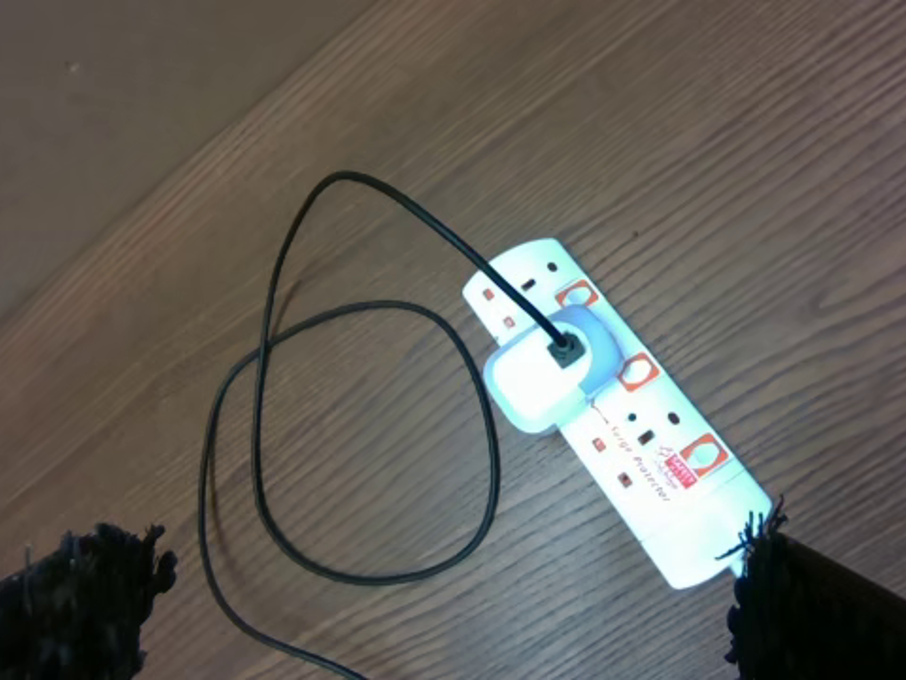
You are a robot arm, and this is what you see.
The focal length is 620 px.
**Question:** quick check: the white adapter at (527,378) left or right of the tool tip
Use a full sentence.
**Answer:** To reach the white adapter at (527,378), the hand has to go right.

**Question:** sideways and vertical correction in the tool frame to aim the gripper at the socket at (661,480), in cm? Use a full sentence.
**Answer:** The alignment correction needed for the socket at (661,480) in the gripper's own frame is 10.6cm to the right and 12.5cm down.

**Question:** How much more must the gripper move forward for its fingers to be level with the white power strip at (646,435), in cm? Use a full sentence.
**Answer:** Only counting the approach direction, the white power strip at (646,435) is forward of the fingertip plane by 19.7cm.

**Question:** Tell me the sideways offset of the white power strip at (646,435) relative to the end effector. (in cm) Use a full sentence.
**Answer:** The left/right displacement of the white power strip at (646,435) relative to the tool tip is 10.0cm to the right.

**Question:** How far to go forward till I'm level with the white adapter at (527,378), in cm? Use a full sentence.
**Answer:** The axial distance from the jaws to the white adapter at (527,378) is 20.7cm.

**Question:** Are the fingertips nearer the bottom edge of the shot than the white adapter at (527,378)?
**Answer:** Yes.

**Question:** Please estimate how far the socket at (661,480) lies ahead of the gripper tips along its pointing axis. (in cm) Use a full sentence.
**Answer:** To be level with the socket at (661,480), the gripper must still advance 18.2cm.

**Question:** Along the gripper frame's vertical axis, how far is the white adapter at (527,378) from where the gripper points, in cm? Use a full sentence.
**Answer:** The TCP, moving up or down in the end effector's frame to center on the white adapter at (527,378), needs to go 7.9cm down.

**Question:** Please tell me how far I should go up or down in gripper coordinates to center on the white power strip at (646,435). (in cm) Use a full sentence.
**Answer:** In the tool frame, the vertical correction needed to align with the white power strip at (646,435) is 10.8cm down.

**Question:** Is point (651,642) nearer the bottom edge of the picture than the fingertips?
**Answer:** Yes.

